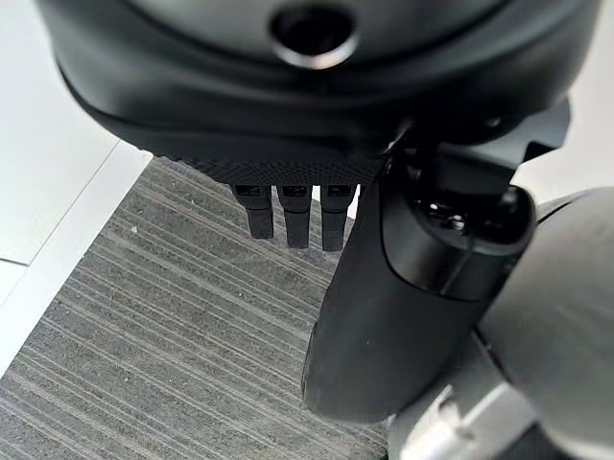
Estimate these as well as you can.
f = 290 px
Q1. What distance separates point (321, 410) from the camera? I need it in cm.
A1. 11.2

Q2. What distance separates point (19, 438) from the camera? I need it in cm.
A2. 48.2

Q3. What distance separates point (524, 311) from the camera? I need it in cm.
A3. 6.5

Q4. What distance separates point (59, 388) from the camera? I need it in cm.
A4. 50.2

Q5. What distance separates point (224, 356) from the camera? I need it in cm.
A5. 53.2

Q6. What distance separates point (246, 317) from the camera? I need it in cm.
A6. 54.8

